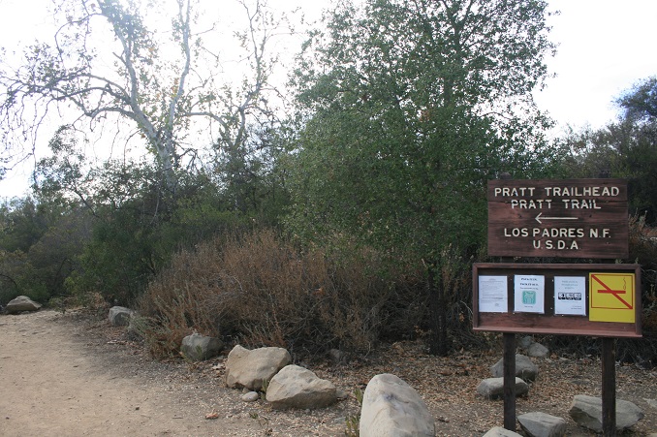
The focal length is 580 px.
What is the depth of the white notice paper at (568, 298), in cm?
504.1
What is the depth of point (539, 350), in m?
8.273
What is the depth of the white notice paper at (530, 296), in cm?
515.2
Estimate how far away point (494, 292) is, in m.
5.270
